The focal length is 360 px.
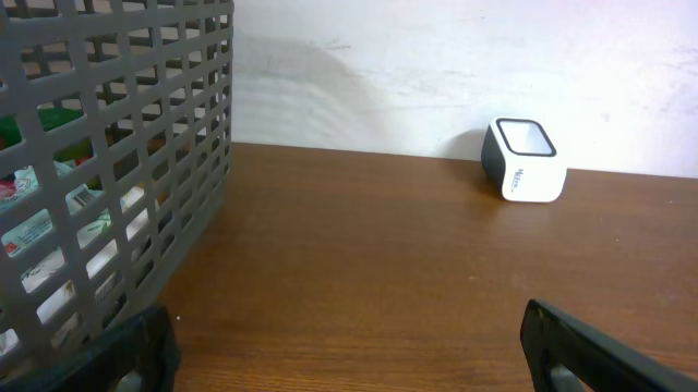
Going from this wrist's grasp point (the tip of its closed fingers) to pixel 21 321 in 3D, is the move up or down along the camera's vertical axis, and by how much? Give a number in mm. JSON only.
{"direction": "down", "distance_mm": 22}

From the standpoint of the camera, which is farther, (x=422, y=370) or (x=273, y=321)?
(x=273, y=321)

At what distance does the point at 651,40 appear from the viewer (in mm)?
525

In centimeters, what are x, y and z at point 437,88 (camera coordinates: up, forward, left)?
(17.7, 57.7, -14.3)

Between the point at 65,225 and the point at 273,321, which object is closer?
the point at 65,225

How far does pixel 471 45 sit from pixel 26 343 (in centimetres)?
58.9

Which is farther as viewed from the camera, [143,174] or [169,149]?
[169,149]

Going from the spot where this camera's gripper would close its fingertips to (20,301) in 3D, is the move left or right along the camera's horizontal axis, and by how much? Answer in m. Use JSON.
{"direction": "left", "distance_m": 0.143}

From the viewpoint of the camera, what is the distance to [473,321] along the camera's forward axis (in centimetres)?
31.3

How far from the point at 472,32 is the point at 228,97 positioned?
378 millimetres

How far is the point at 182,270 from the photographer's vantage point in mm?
340

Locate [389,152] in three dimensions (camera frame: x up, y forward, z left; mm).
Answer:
(78, 635, -71)

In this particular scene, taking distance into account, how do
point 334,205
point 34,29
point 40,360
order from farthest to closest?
point 334,205 > point 40,360 > point 34,29

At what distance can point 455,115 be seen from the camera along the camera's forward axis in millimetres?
597

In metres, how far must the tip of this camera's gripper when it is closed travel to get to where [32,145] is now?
0.151

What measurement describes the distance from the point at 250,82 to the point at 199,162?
0.290 m

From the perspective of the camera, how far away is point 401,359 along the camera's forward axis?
275 millimetres

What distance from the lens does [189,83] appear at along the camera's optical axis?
27.9 cm

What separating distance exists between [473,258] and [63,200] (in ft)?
1.175

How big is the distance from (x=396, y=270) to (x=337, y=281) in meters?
0.063

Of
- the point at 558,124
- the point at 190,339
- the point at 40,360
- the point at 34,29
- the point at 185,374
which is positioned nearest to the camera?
the point at 34,29

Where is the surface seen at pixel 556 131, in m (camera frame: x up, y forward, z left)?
(0.113, 0.603, -0.354)

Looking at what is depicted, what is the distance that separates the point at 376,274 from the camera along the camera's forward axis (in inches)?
14.04

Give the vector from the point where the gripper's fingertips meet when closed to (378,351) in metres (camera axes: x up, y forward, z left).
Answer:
(-0.089, 0.185, -0.024)

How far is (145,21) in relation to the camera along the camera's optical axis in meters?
0.212

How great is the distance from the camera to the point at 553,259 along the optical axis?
15.67 inches

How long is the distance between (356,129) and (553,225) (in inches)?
13.34
